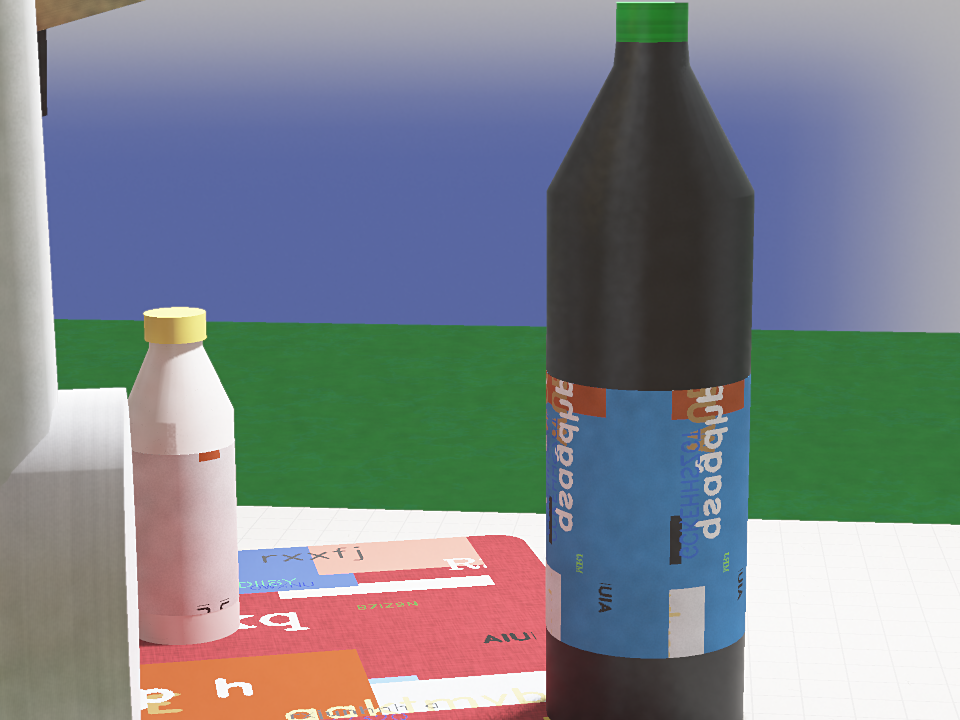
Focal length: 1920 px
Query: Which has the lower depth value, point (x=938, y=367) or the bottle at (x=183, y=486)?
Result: the bottle at (x=183, y=486)
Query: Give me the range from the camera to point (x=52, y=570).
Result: 45.9 centimetres
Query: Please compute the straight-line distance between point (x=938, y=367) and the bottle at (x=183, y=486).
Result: 404.2 centimetres
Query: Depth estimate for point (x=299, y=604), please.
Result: 100.8 centimetres
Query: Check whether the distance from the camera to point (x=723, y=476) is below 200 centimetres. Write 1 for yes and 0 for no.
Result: 1
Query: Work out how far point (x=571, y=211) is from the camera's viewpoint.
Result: 78.9 centimetres
